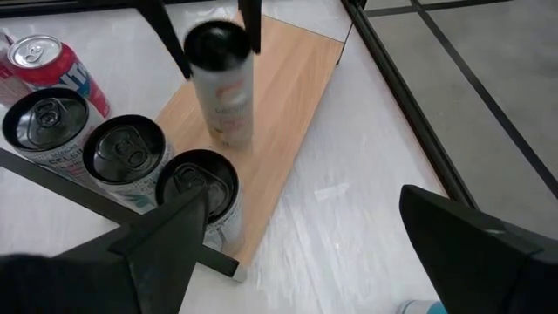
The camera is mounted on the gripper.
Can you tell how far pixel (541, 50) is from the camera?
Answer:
189.1 centimeters.
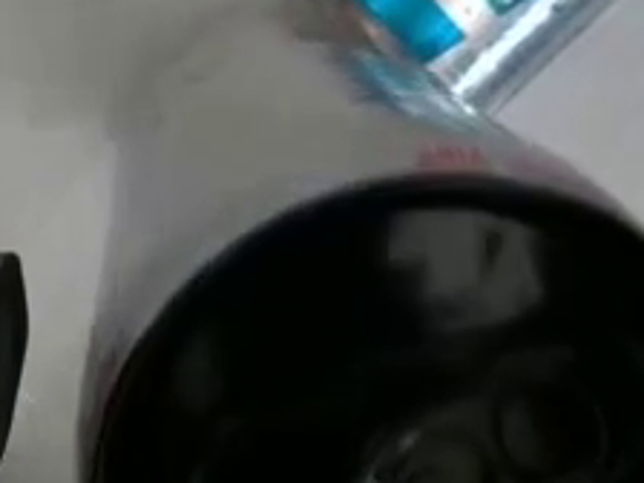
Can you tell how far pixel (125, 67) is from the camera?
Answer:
21.4 centimeters.
